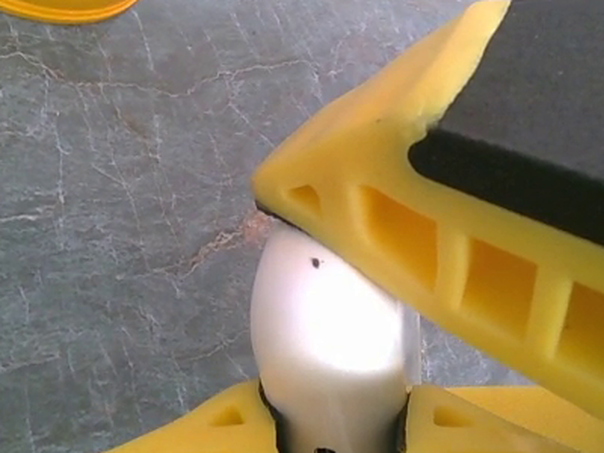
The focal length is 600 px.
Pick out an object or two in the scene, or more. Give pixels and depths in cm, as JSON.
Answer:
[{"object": "white charging case", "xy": [328, 345], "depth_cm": 7.3}]

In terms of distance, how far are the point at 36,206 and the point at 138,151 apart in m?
0.035

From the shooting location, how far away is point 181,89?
0.194 metres

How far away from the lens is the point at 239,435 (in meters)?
0.075

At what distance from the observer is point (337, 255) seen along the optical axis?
73 millimetres

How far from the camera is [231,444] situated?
73 millimetres

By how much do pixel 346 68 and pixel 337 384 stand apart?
0.699 feet

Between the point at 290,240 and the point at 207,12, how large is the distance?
0.537 feet

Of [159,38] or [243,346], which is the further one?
[159,38]

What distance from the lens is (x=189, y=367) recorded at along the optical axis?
0.161 m

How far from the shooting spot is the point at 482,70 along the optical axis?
0.193 feet

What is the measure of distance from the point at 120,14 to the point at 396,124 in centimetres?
15.9

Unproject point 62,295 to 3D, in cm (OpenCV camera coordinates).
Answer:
(-5.7, 1.6, 14.5)

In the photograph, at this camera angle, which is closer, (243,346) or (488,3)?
(488,3)

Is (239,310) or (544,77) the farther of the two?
(239,310)

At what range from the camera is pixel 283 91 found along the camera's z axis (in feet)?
0.753

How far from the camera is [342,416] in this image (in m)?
0.077

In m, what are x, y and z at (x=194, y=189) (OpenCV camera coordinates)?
(-0.033, -0.011, 0.184)
